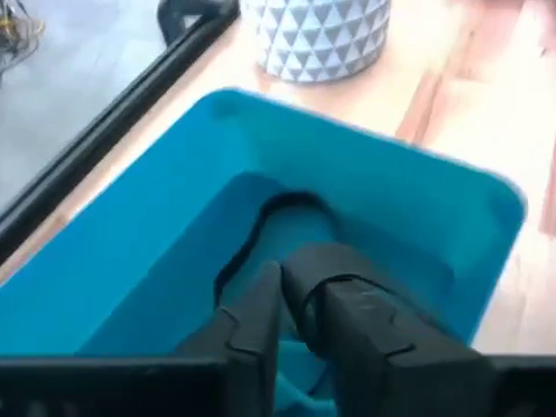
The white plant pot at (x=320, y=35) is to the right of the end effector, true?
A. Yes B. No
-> A
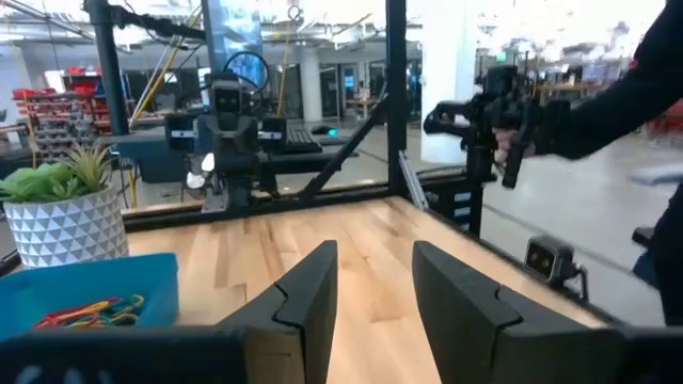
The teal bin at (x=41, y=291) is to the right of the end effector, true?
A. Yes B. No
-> B
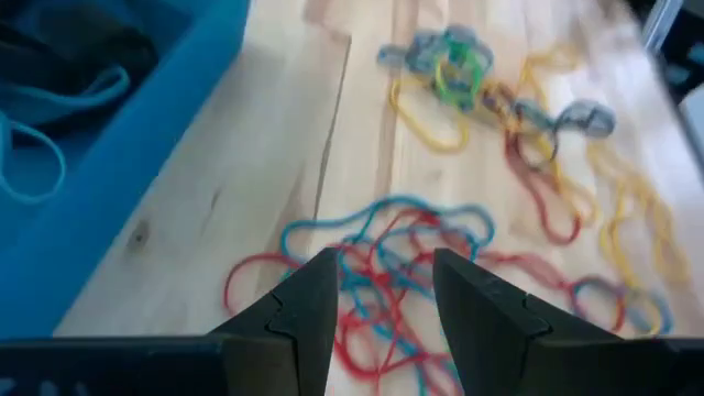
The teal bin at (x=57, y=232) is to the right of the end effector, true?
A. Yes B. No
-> B
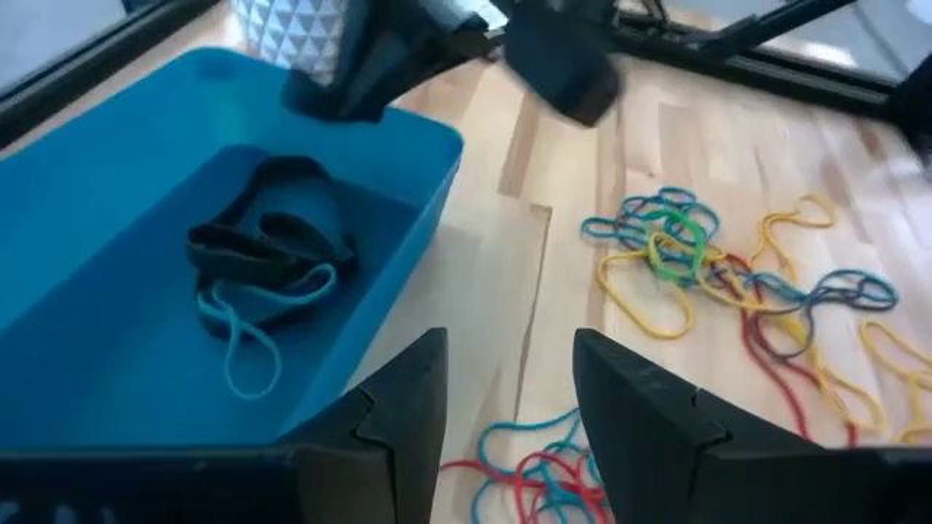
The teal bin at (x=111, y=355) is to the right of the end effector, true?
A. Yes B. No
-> B
